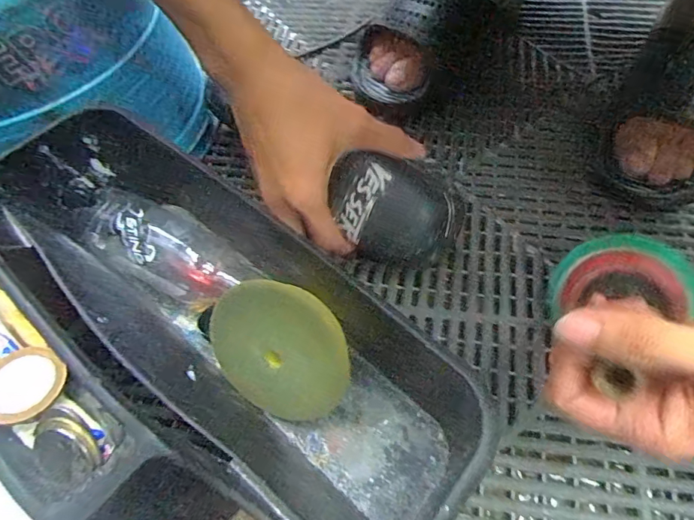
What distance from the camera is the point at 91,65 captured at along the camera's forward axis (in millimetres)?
352

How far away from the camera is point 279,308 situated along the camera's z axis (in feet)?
0.97

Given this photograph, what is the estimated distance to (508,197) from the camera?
16.14 inches

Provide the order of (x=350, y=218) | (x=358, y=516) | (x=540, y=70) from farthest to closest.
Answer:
(x=540, y=70) > (x=350, y=218) > (x=358, y=516)

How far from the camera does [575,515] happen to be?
281mm

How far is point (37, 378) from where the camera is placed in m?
0.19

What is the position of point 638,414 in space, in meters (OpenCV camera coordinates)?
(0.125, 0.066, 0.184)

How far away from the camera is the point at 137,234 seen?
0.35m

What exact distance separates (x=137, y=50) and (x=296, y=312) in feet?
0.83

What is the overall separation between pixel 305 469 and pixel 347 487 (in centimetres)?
3.1

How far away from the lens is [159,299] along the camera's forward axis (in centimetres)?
39.0

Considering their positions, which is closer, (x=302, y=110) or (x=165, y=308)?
(x=302, y=110)

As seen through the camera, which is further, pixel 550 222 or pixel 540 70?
pixel 540 70

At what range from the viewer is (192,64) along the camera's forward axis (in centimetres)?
44.6

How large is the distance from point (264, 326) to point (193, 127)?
0.25 metres

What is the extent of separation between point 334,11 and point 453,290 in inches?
16.60

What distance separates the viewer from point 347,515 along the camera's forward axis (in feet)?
0.96

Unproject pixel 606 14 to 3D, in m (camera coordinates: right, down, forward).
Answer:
(0.314, -0.297, 0.523)

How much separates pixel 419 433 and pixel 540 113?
34.3 cm

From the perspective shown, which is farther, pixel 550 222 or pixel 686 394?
pixel 550 222

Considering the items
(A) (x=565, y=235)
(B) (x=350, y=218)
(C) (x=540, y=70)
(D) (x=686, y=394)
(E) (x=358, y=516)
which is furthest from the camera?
(C) (x=540, y=70)

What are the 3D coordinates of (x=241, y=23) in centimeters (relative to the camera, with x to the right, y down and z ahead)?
(-6.1, -14.1, 27.9)

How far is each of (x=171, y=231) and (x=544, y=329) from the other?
0.32 m
